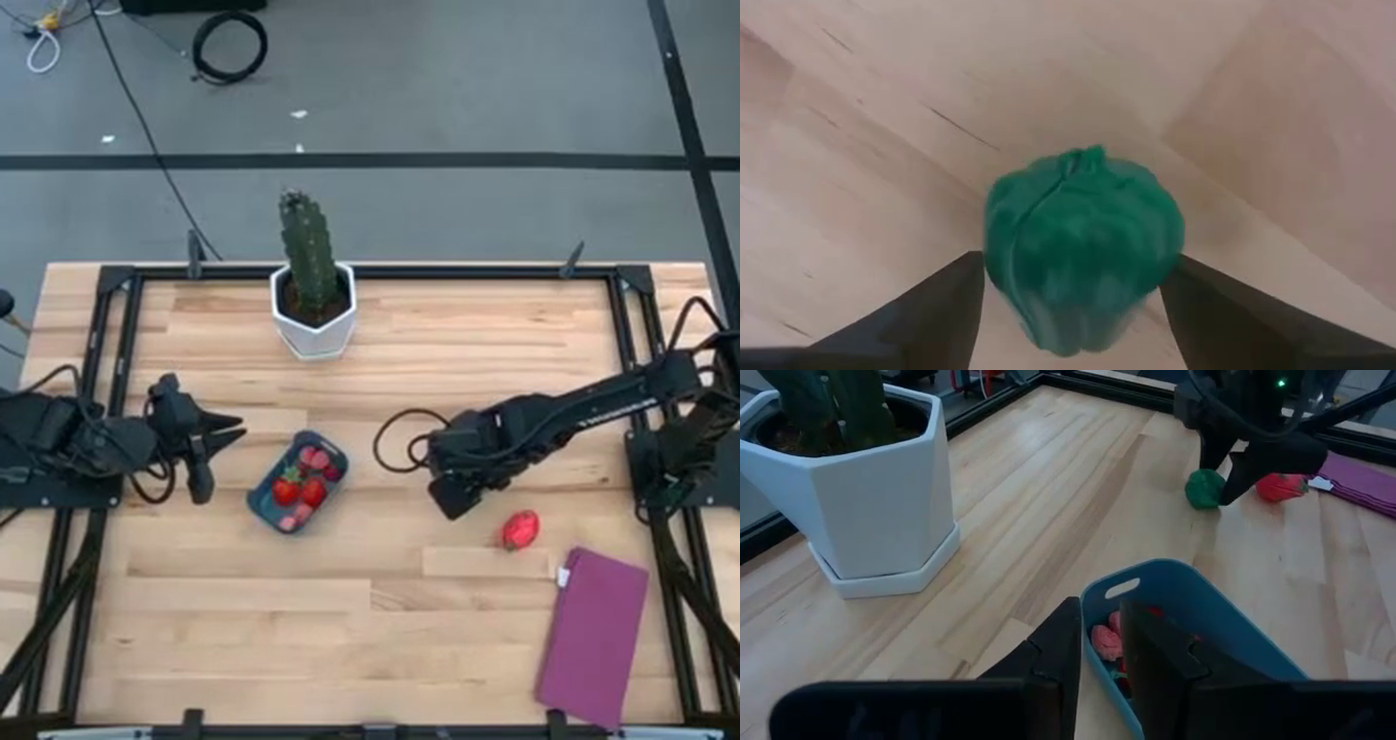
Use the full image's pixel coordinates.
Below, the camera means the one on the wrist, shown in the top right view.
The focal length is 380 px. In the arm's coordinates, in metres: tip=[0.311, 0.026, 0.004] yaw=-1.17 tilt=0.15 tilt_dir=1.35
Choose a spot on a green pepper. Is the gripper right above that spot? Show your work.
Green pepper: at (1083, 253)
Spot straight below the gripper: (1078, 263)
Offset right in the picture ≈ 0.001 m
Offset up in the picture ≈ 0.013 m
Picture right, in the arm's axes = (cos(yaw), sin(yaw)) = (cos(-1.17), sin(-1.17)) = (0.390, -0.921)
Picture up, in the arm's axes = (-sin(yaw), cos(yaw)) = (0.921, 0.390)
Move = offset right × picture right + offset up × picture up = 0.001 × (0.390, -0.921) + 0.013 × (0.921, 0.390) = (0.012, 0.004) m
Target = tip + move = (0.311, 0.026) + (0.012, 0.004) = (0.323, 0.030) m
Length of the move = √(0.012² + 0.004²) = 0.013 m
Lined up (within 0.02 m)? 0.013 < 0.02, so yes
